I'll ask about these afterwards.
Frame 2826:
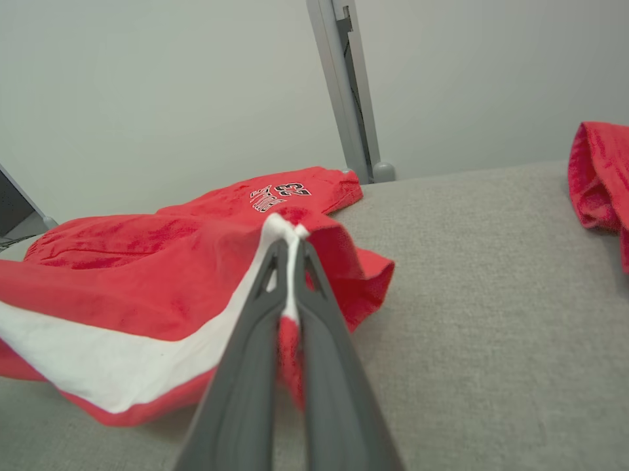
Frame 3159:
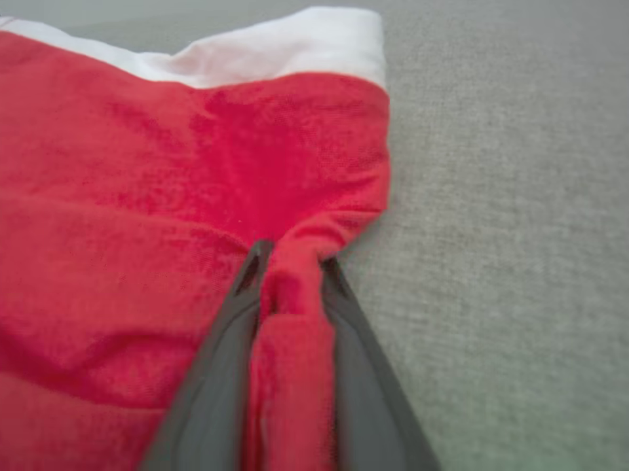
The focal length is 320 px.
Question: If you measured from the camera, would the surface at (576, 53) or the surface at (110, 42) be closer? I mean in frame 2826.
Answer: surface at (576, 53)

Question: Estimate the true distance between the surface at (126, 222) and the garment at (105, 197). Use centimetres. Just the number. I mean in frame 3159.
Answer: 1.2

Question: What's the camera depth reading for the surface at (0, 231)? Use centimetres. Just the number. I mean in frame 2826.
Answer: 174.2

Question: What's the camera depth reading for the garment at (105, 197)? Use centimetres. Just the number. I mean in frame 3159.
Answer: 9.0

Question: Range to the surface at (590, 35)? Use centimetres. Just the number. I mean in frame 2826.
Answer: 42.0

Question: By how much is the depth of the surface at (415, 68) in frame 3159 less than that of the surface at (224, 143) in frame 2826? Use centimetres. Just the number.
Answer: 50.3

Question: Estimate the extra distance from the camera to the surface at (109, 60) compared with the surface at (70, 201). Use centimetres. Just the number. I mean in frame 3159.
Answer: 2.1

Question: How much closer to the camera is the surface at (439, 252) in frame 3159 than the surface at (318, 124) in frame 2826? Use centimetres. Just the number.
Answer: 49.0

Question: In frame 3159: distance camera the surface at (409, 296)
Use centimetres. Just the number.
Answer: 8.5

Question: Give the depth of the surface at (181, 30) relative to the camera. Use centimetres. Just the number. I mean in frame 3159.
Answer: 22.2

